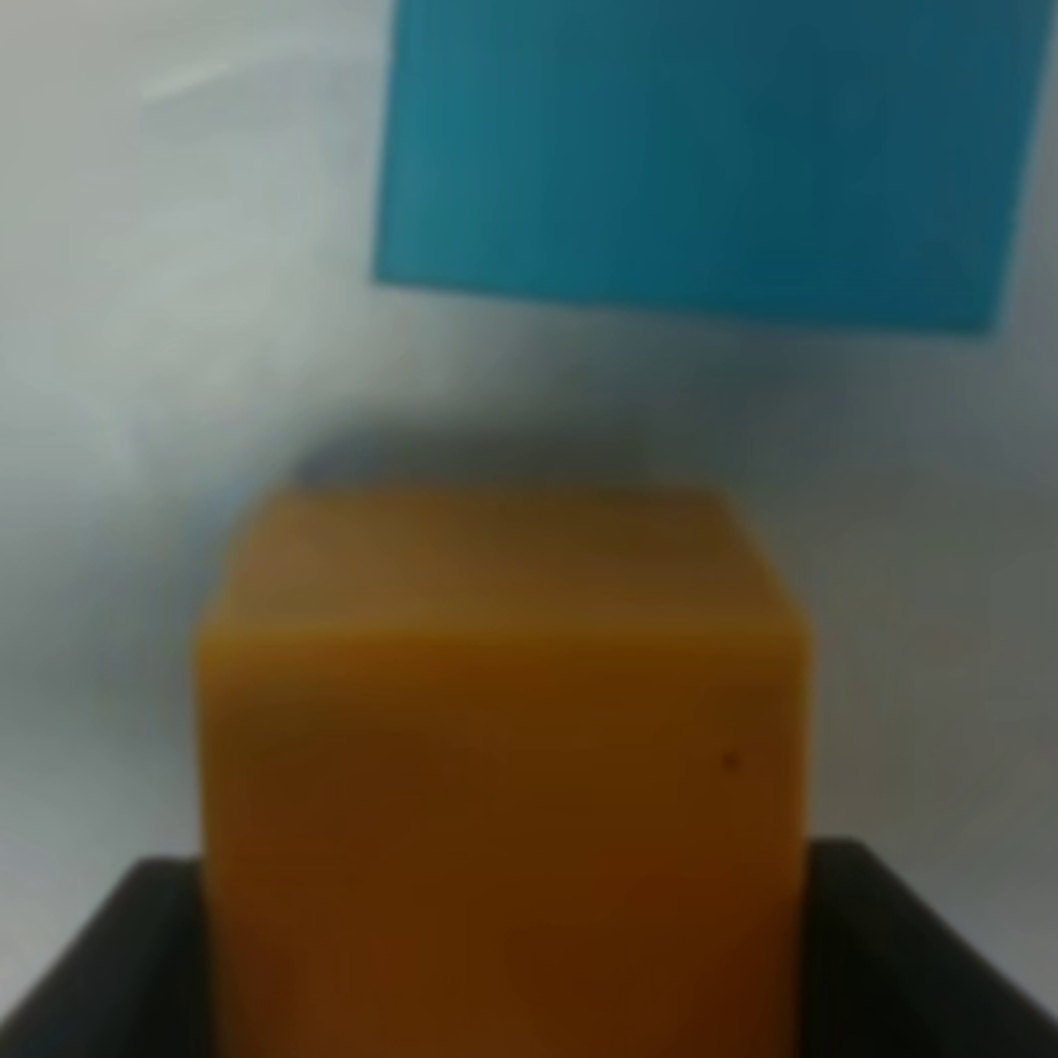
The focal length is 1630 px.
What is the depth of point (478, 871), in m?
0.11
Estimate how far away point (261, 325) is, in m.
0.15
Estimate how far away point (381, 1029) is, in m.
0.11
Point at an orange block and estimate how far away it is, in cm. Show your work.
Position in the image: (507, 721)
Opposite edges: (207, 827), (802, 827)
Apparent size = 802 − 207 = 595 px
Physical size ≈ 4.1 cm
Distance from the camera = focal length × physical size ÷ apparent size = 1630 × 4.1 ÷ 595 = 11.2 cm
